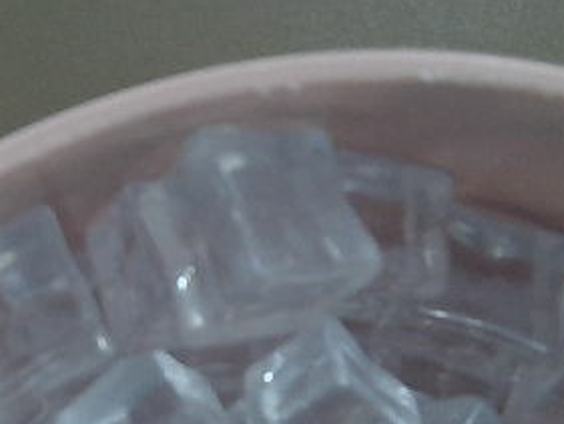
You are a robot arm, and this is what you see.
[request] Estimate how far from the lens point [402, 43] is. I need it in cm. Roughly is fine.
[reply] Depth: 21cm.
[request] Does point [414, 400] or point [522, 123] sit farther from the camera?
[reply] Point [414, 400] is the farther one.
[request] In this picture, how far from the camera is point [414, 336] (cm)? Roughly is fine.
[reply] Estimated at 15cm.
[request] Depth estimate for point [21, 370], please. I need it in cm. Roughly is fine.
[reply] 13cm from the camera.
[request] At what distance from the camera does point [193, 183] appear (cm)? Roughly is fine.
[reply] 12cm.
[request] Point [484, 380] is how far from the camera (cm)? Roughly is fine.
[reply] About 15cm.
